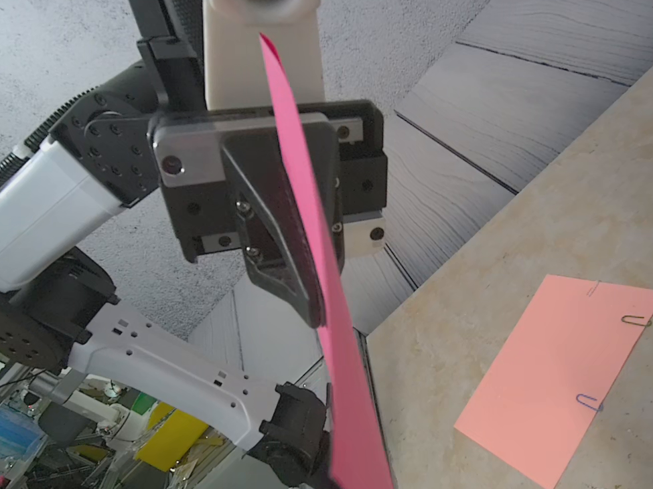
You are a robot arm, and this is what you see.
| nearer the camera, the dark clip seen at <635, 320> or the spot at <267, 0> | the spot at <267, 0> |
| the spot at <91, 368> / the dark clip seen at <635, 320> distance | 51.5 cm |
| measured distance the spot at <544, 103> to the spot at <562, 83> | 3.5 cm |
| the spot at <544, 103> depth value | 65.4 cm |
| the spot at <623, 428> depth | 32.0 cm |
